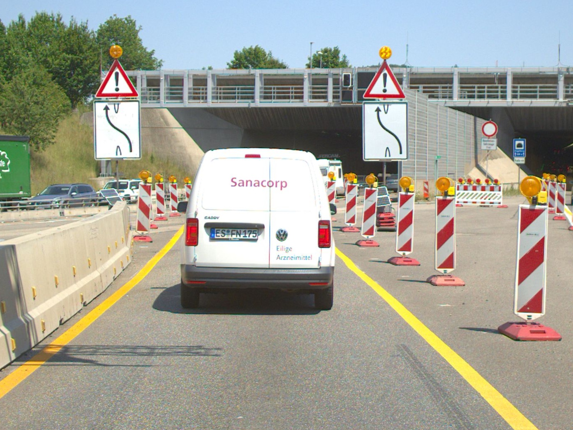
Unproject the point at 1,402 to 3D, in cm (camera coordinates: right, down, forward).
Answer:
(-189, 123, 957)

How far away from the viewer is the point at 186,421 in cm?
879

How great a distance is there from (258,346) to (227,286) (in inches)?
99.5

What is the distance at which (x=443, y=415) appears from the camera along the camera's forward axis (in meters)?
9.14

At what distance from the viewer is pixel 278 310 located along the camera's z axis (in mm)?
16227

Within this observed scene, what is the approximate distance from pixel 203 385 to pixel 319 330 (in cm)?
407

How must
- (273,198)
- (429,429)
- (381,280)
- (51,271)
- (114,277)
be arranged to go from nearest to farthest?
1. (429,429)
2. (51,271)
3. (273,198)
4. (114,277)
5. (381,280)

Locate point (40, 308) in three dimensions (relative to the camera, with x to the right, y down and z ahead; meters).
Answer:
(-2.18, 0.82, 12.76)

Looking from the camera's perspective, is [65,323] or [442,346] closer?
[442,346]

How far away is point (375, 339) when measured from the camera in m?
13.3

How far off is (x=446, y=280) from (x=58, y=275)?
7.82 m

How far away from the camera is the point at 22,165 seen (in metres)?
74.6

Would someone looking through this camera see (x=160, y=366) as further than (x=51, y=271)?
No

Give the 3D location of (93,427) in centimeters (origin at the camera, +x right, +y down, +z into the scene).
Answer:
(-117, 128, 873)

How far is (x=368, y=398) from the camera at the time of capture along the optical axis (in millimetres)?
9920

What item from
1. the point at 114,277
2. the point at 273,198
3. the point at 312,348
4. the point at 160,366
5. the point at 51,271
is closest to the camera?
the point at 160,366

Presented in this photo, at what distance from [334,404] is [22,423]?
2.11 meters

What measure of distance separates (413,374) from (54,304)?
4020 mm

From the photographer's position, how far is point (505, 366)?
1164 cm

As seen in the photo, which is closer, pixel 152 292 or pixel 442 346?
pixel 442 346

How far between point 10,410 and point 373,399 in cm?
245

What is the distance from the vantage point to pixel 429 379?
10778mm

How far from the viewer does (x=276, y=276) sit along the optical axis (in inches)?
603
